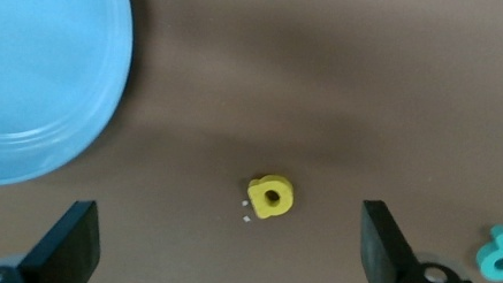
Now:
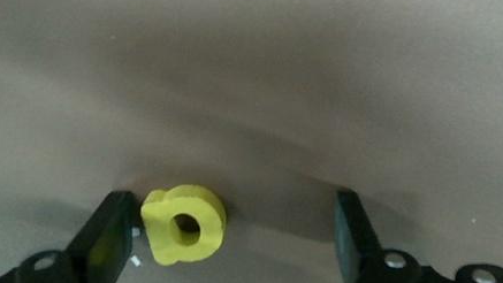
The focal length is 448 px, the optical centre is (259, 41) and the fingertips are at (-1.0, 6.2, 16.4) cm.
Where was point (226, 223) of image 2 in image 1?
[294, 192]
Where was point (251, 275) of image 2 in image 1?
[310, 220]
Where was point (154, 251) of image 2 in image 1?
[257, 211]
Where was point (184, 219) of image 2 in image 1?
[271, 192]
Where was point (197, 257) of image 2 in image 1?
[280, 212]
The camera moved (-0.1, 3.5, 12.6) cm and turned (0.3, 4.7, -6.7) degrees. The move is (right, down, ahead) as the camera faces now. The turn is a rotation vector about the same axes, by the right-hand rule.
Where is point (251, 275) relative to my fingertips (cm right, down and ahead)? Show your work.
Match in image 1: (310, 220)
Lens distortion: small
With the camera's turn undone = (310, 220) rotated by (-0.3, -4.7, 6.7) degrees = (252, 225)
Disparity in y = 225 - 275 = -50 px
Pixels from centre = 225 - 41 = 184 px
Depth = (focal length · move down - pixels from centre · move ahead) / disparity = (448 · 3.5 - 184 · 12.6) / (-50) = (1568 - 2318.4) / (-50) = -750.4 / (-50) = 15.0 cm
Right of the camera = (x - centre x) · depth / focal length = (251 - 259) · 15.0 / 448 = -0.3 cm
Down from the camera = (y - centre y) · depth / focal length = (275 - 41) · 15.0 / 448 = 7.8 cm
From the fingertips = (right, down, depth) - fingertips = (-0.3, 7.8, 15.0) - (-1.0, 6.2, 16.4) = (0.7, 1.6, -1.4) cm
Between the fingers? maybe
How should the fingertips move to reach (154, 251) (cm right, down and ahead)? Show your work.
Match in image 1: (257, 211)
Lens distortion: small
With the camera's turn undone = (257, 211) rotated by (-0.3, -4.7, 6.7) degrees = (200, 211)
Disparity in x = 200 - 154 = 46 px
Pixels from centre = 200 - 259 = -59 px
Depth = (focal length · move right - pixels from centre · move ahead) / disparity = (448 · (-0.1) - (-59) · 12.6) / 46 = (-44.8 - (-743.4)) / 46 = 698.6 / 46 = 15.2 cm
Right of the camera = (x - centre x) · depth / focal length = (154 - 259) · 15.2 / 448 = -3.6 cm
Down from the camera = (y - centre y) · depth / focal length = (251 - 41) · 15.2 / 448 = 7.1 cm
From the fingertips = (right, down, depth) - fingertips = (-3.6, 7.1, 15.2) - (-1.0, 6.2, 16.4) = (-2.6, 0.9, -1.2) cm
Between the fingers? maybe
